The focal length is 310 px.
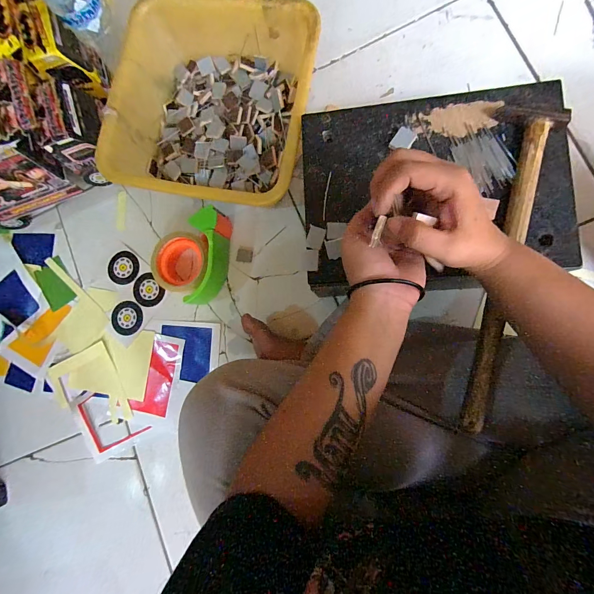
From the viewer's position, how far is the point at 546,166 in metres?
0.320

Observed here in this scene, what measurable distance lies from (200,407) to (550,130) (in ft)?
1.474

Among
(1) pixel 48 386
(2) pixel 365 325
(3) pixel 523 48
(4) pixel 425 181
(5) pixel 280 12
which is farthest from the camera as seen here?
(1) pixel 48 386

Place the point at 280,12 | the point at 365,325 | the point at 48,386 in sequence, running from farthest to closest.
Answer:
1. the point at 48,386
2. the point at 280,12
3. the point at 365,325

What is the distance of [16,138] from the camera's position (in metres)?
0.399

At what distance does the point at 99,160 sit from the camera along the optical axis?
0.399 meters

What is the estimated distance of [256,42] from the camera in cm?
44.8

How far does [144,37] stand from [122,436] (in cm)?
60.5

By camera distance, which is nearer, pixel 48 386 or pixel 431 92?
pixel 431 92

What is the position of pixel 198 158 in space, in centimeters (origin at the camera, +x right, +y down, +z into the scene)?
(-14.7, -20.7, 46.5)

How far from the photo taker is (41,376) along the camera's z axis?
535 millimetres

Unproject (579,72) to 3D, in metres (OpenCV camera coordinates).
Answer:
(0.408, -0.325, 0.450)

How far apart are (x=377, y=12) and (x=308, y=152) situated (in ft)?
1.142

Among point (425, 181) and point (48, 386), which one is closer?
point (425, 181)

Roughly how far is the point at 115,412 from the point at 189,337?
0.178 metres

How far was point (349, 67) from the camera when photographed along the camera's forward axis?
1.660ft

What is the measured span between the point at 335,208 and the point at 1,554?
2.517 ft

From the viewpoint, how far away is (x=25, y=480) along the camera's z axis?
523 mm

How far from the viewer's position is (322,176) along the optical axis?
360 mm

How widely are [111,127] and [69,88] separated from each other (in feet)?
0.376

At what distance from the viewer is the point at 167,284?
481mm

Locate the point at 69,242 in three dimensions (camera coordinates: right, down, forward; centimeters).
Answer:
(-41.3, -9.9, 56.5)

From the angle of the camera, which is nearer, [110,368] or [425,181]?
[425,181]
